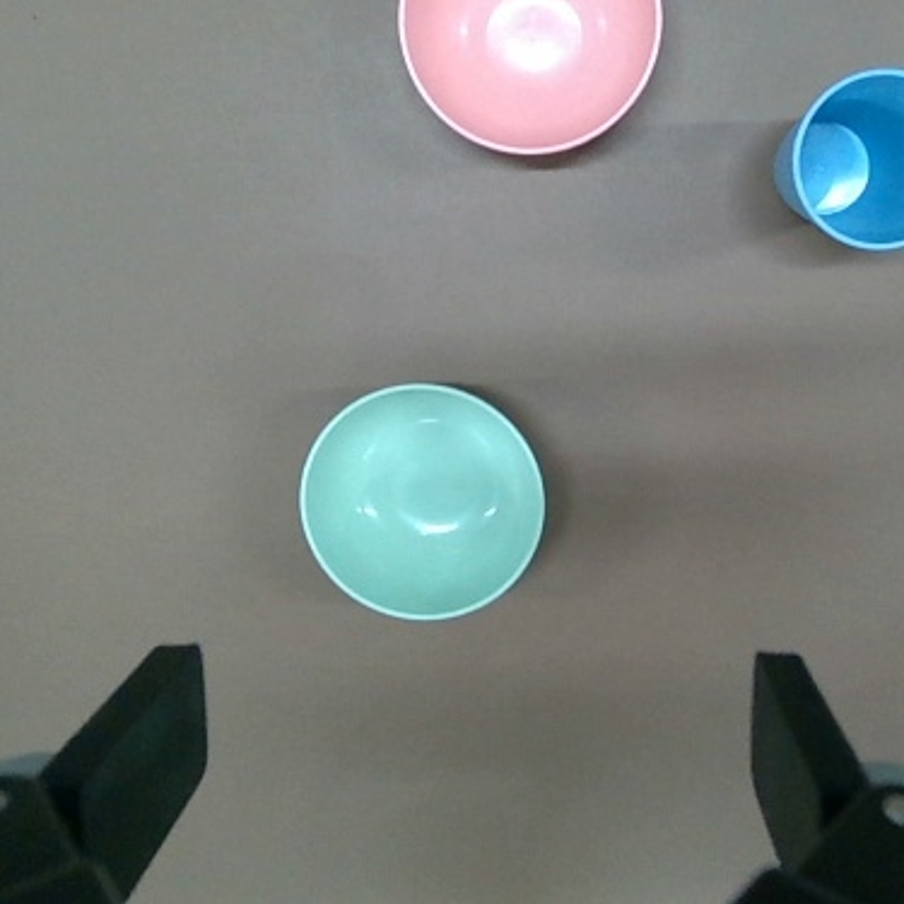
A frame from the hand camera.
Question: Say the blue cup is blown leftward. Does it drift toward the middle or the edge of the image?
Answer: the middle

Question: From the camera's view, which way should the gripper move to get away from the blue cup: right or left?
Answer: left

